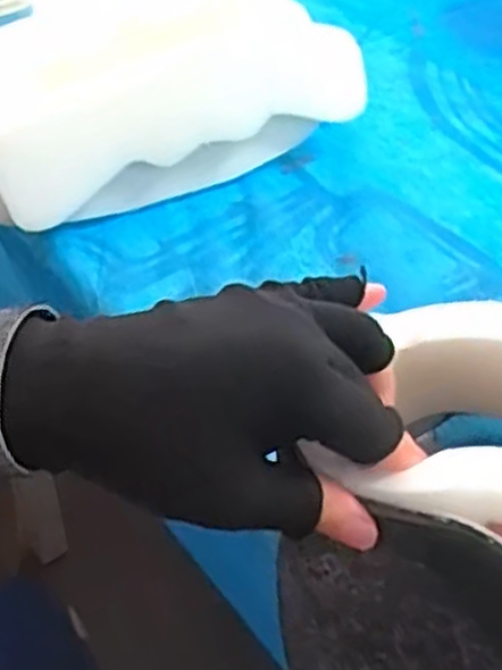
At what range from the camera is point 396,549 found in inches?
12.42

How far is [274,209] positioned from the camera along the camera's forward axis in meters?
0.617

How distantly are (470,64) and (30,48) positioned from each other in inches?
16.54

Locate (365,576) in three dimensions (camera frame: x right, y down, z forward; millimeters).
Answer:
(42, 88, 325)

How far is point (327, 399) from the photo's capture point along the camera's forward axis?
0.296 m

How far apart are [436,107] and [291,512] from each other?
519mm

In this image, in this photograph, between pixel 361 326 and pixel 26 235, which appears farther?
pixel 26 235

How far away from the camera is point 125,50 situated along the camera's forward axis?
1.855 feet

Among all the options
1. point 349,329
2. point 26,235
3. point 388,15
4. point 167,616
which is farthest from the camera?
point 167,616

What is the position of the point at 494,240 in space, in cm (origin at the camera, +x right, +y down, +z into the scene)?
(17.0, -6.6, 59.5)

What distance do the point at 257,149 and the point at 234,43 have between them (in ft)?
0.251

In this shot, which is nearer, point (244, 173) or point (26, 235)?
point (26, 235)

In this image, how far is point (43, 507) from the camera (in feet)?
3.823

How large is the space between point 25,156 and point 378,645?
0.370 metres

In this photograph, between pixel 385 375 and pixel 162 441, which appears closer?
pixel 162 441

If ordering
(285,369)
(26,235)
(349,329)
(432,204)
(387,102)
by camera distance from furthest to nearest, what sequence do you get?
(387,102), (432,204), (26,235), (349,329), (285,369)

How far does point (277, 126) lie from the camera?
621 millimetres

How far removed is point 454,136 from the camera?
2.285 ft

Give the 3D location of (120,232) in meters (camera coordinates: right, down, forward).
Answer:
(-0.089, -0.071, 0.595)

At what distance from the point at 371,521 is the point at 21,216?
340 millimetres

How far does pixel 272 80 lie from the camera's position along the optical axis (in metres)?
0.611

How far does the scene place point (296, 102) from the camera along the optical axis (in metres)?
0.618

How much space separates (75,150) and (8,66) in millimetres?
68
